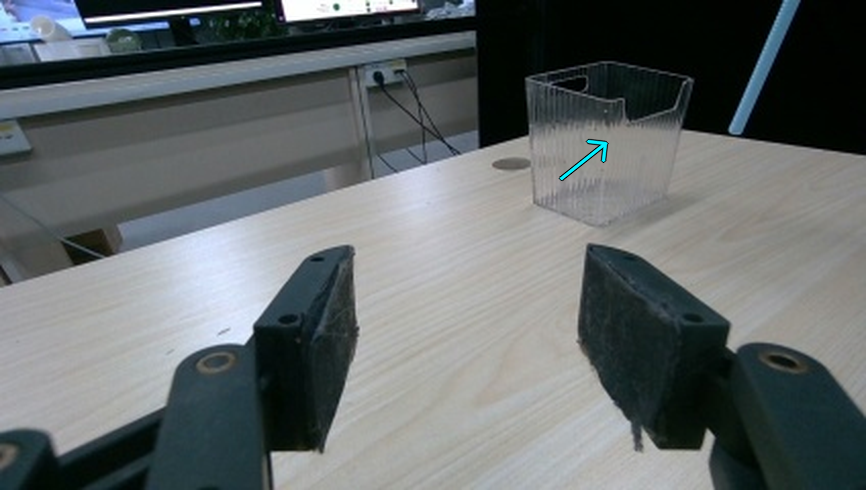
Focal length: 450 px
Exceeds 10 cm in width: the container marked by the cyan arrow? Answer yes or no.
yes
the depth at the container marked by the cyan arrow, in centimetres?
33.3
